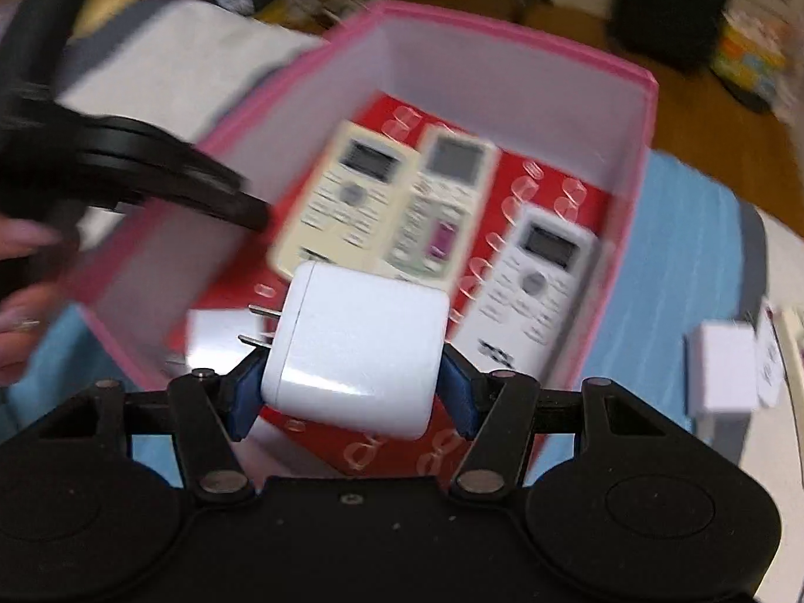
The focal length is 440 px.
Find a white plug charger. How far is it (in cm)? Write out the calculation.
Pixel: (355, 353)
Edges: (275, 332), (438, 368)
Apparent span = sqrt((438 - 275)^2 + (368 - 332)^2) = 167 px
Physical span ≈ 4.7 cm
Depth = focal length * physical span / apparent span = 440 * 4.7 / 167 = 12.4 cm
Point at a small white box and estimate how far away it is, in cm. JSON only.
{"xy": [713, 374], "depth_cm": 19.0}
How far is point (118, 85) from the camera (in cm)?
50.1
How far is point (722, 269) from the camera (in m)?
0.252
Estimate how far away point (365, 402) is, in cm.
11.3
